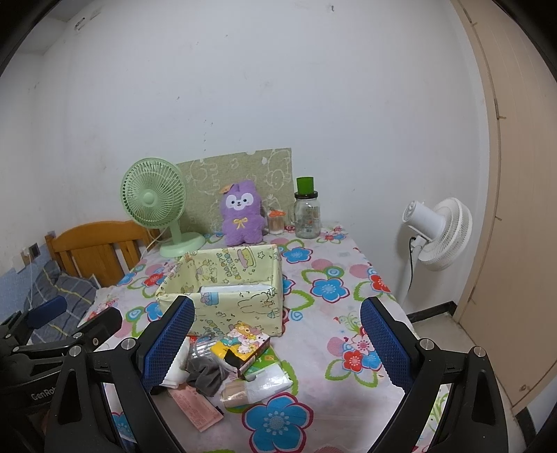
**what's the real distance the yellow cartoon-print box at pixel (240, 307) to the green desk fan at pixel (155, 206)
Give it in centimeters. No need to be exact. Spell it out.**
Forty-two centimetres.

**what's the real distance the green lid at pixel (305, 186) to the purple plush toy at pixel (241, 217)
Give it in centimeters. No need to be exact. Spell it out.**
Twenty-two centimetres.

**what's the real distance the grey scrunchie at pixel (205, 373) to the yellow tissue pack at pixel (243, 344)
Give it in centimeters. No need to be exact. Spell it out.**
Seven centimetres.

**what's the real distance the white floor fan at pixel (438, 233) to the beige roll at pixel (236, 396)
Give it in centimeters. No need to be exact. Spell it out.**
Seventy-seven centimetres.

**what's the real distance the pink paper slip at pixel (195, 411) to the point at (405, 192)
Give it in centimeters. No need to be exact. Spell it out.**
Ninety-four centimetres.

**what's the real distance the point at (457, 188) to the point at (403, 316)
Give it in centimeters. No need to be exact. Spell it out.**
Eighty-five centimetres.

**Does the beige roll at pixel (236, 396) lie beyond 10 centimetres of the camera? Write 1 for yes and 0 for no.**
1

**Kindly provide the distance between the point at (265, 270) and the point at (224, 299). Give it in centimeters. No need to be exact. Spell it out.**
Sixteen centimetres.

